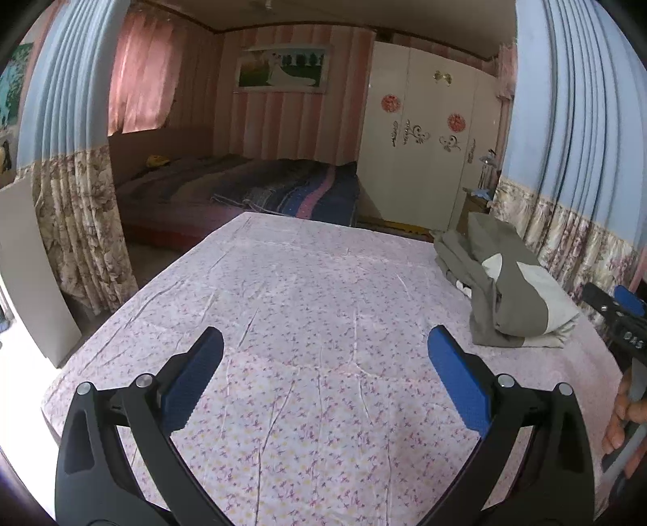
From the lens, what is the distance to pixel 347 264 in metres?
0.500

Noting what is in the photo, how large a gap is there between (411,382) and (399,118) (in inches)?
106.06

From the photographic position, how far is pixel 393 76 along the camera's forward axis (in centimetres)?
207.1

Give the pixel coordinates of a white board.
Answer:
[28,275]

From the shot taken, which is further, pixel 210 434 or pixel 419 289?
pixel 419 289

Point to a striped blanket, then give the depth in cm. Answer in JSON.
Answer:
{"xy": [263, 189], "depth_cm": 159.3}

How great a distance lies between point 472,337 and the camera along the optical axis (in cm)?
33.1

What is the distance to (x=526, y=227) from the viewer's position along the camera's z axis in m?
0.589

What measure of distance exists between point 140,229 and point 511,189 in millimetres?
2378

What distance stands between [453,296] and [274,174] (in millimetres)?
2057

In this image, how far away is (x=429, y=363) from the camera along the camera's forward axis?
0.288 m

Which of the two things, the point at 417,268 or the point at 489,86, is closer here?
the point at 417,268

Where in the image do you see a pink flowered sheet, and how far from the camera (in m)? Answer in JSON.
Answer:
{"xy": [306, 324], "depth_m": 0.338}

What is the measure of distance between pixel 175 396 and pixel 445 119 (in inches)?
117.07

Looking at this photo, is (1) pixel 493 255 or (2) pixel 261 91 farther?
(2) pixel 261 91

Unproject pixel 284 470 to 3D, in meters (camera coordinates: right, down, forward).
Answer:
(-0.035, 0.186, 0.159)

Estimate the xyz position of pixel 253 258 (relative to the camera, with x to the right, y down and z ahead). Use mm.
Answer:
(-138, -1, 478)

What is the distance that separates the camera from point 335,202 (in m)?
1.583

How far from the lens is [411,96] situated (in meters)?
2.144

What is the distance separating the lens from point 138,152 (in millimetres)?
1874

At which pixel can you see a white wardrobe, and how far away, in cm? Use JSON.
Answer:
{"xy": [425, 142], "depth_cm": 234.9}
